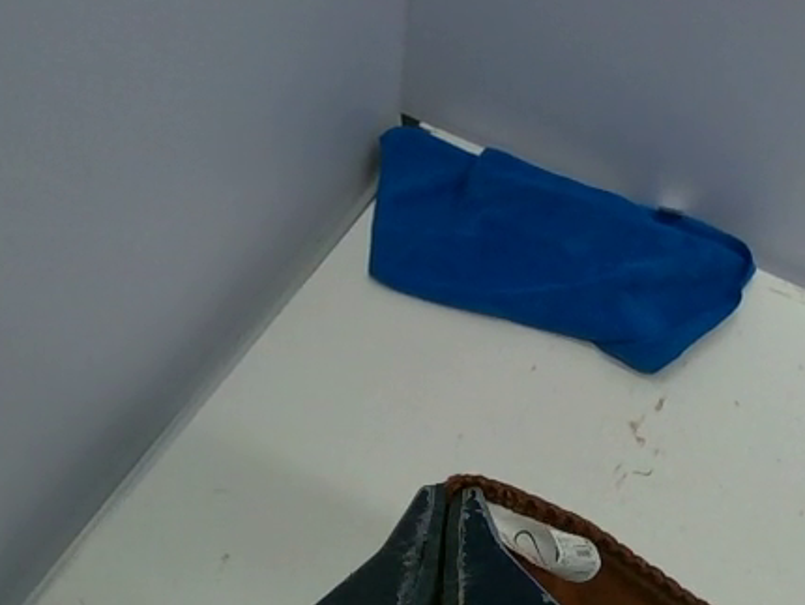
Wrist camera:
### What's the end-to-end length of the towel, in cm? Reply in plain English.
32.9 centimetres end to end.

